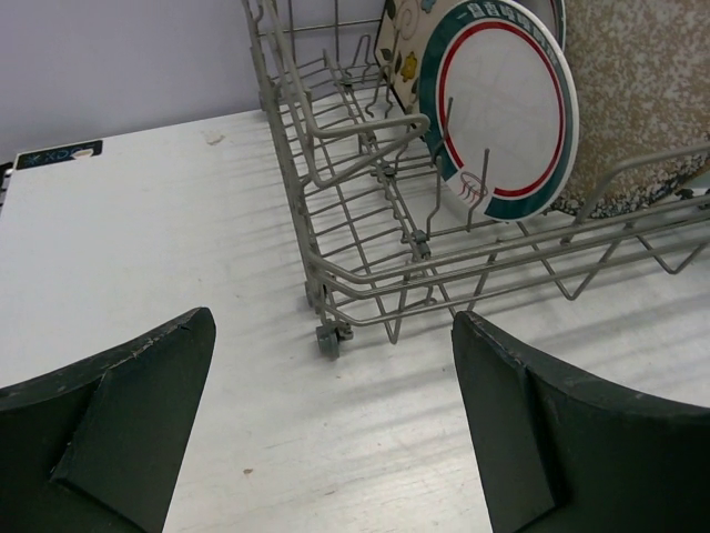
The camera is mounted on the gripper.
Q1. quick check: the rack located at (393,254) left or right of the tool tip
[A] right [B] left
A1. A

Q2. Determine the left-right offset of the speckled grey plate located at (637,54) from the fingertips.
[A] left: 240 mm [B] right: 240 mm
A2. B

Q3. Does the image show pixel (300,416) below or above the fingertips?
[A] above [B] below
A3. B

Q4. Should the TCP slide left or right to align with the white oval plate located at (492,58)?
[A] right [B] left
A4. A

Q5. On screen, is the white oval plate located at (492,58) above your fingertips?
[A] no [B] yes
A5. B

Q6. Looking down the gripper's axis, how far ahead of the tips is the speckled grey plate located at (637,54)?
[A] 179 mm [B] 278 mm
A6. B

